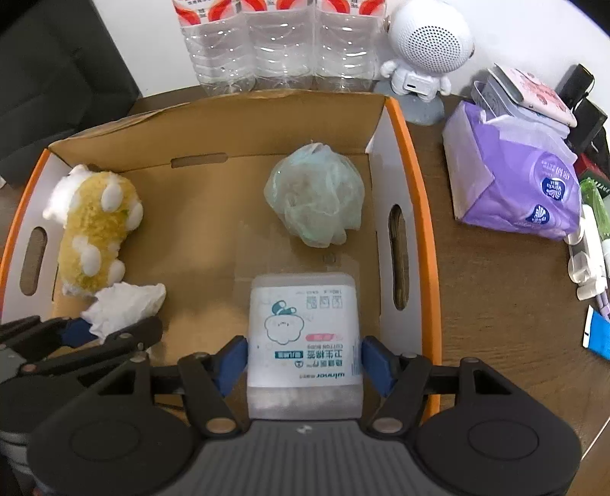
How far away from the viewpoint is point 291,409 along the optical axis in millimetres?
115

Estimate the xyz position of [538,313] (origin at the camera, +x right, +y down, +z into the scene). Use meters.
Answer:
(0.209, 0.035, 0.188)

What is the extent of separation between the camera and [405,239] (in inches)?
6.28

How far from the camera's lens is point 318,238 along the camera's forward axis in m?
0.164

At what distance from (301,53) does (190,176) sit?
15.6cm

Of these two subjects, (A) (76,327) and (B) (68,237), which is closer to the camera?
(A) (76,327)

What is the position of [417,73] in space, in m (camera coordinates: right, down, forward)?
(0.108, -0.194, 0.207)

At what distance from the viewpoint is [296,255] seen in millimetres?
205

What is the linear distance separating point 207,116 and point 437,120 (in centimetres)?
22.9

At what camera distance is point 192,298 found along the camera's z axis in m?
0.197

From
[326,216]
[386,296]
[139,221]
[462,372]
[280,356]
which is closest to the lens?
[462,372]

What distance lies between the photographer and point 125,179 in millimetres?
183

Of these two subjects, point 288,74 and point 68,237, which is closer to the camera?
point 68,237

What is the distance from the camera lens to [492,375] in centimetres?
7.1

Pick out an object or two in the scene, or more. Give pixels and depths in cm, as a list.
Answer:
- scrunched pale green plastic bag [314,202]: 15.8 cm
- translucent cotton-bud box [303,336]: 13.0 cm
- purple tissue pack [514,179]: 16.5 cm
- white robot-shaped speaker [422,49]: 16.9 cm
- brown wooden table [496,289]: 19.6 cm

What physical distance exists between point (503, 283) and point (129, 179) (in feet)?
1.171

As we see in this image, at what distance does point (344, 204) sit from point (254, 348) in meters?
0.092

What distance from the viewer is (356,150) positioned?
0.736 ft
